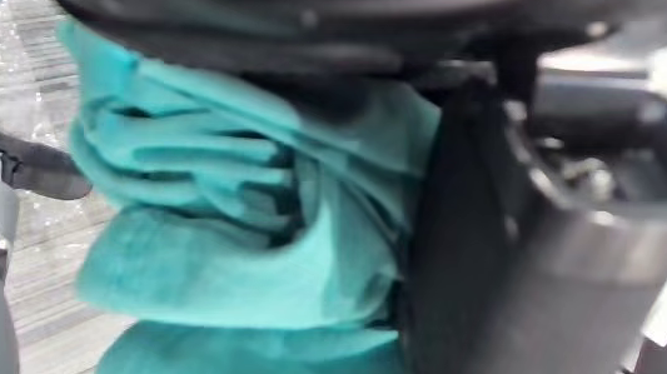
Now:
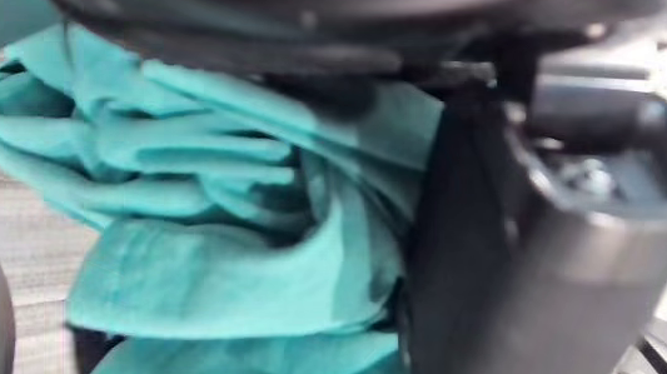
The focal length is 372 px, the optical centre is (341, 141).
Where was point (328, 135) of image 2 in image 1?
moved
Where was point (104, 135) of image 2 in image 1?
moved
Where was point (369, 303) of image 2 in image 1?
moved
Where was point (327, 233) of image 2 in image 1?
moved
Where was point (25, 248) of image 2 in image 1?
hidden
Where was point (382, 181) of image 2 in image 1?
moved
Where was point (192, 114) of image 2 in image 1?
moved
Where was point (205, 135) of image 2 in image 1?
moved
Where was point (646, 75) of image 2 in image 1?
on the gripper
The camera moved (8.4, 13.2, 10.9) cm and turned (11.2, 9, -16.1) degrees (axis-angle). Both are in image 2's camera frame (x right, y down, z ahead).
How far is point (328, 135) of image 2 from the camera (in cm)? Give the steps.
In image 1: it moved, so can't triangulate
Depth by eye ≈ 7.0 cm
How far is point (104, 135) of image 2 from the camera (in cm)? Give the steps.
In image 1: it moved, so can't triangulate
Depth by eye ≈ 7.6 cm
